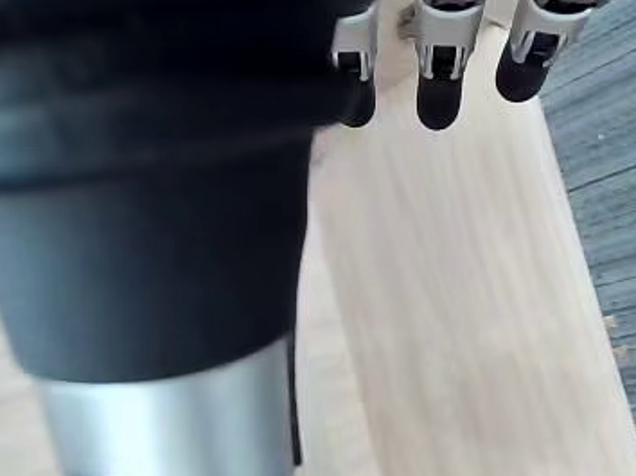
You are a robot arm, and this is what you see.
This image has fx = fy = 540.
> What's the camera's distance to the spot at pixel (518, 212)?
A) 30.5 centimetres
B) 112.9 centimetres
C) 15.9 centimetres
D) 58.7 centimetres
D
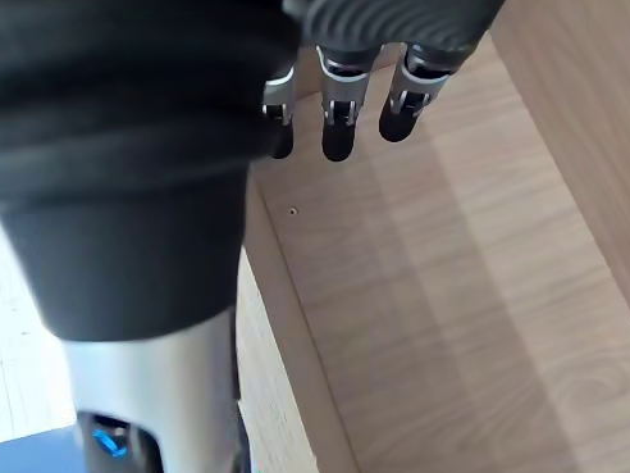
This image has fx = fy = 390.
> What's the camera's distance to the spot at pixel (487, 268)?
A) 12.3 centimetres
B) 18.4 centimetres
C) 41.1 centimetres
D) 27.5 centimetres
C
